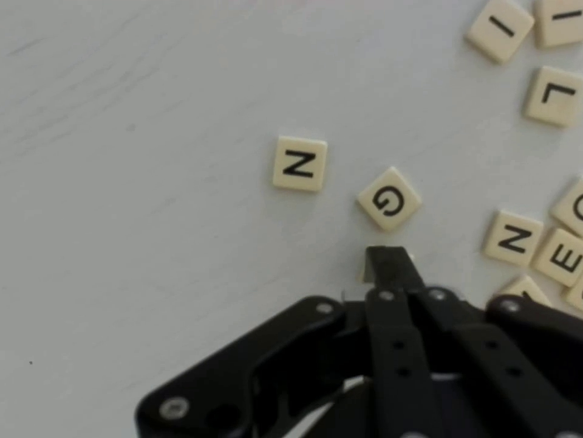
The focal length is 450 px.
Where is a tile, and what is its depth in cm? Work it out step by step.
Location: (558, 86)
Opposite edges: (548, 123), (562, 70)
Span in the image = sqrt((562 - 548)^2 + (123 - 70)^2) = 55 px
True span: about 1.9 cm
Distance from the camera = focal length * true span / span in the image = 450 * 1.9 / 55 = 15.5 cm
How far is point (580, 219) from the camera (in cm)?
17.5
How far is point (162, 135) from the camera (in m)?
0.165
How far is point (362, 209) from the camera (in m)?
0.173
